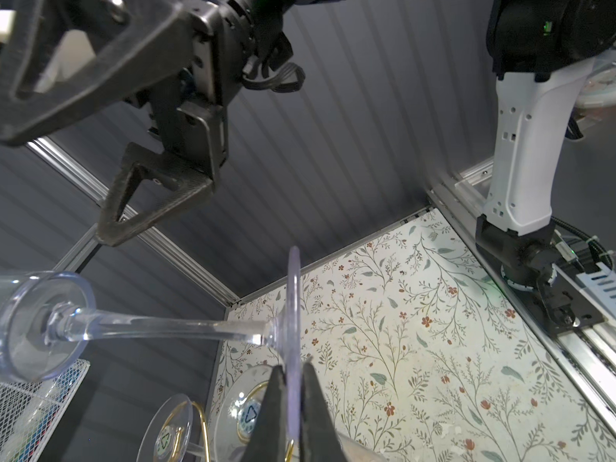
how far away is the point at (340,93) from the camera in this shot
around 566 millimeters

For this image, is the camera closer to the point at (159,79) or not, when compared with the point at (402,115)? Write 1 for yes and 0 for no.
1

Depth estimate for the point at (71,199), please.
around 597 millimeters

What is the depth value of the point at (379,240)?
around 711 millimeters

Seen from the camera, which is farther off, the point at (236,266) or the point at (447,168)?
the point at (236,266)

